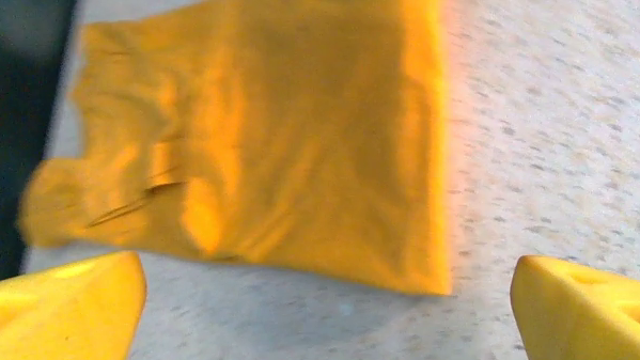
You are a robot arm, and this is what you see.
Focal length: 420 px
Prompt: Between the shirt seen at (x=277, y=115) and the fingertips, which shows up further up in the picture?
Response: In the picture, the shirt seen at (x=277, y=115) appears further up.

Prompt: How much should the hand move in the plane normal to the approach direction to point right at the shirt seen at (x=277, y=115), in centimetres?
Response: Move 3.6 cm left and 5.8 cm down.

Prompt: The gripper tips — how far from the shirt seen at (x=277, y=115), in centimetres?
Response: That's about 21.5 cm.

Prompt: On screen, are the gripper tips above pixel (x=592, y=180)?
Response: No.

